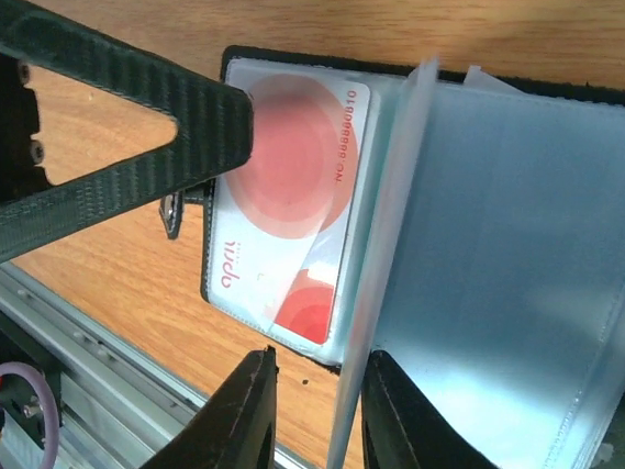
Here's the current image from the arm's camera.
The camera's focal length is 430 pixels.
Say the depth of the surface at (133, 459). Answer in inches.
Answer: 9.9 inches.
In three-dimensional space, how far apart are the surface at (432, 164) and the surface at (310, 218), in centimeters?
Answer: 4.4 centimeters.
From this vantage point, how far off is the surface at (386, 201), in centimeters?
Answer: 11.8 centimeters.
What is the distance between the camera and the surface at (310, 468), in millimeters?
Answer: 174 millimeters.
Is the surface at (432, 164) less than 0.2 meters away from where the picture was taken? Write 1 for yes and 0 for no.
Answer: 1
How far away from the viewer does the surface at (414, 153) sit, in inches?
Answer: 4.4 inches.
